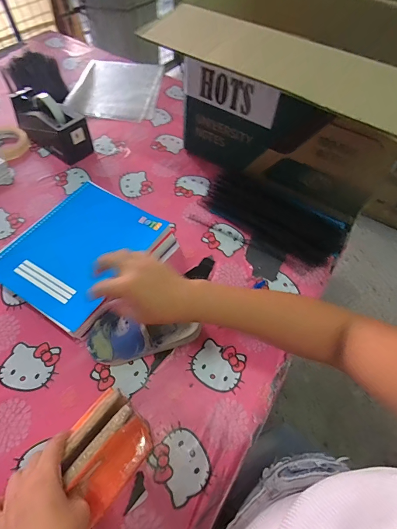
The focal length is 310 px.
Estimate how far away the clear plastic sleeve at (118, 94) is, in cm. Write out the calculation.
Endpoints: (65, 98), (156, 106)
True size ≈ 27.4 cm
Size in the image = sqrt((156 - 65)^2 + (106 - 98)^2) = 91 px
Distance = focal length * true size / size in the image = 310 * 27.4 / 91 = 93.3 cm
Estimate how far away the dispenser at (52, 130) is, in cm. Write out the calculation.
Endpoints: (9, 97), (93, 151)
True size ≈ 23.4 cm
Size in the image = sqrt((93 - 9)^2 + (151 - 97)^2) = 100 px
Distance = focal length * true size / size in the image = 310 * 23.4 / 100 = 72.5 cm
